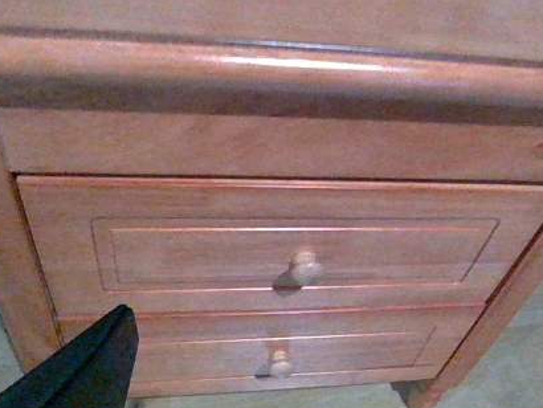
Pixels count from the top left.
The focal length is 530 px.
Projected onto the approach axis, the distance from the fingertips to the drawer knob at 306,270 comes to 23 cm.
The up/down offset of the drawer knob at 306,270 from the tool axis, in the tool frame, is 15 cm down.
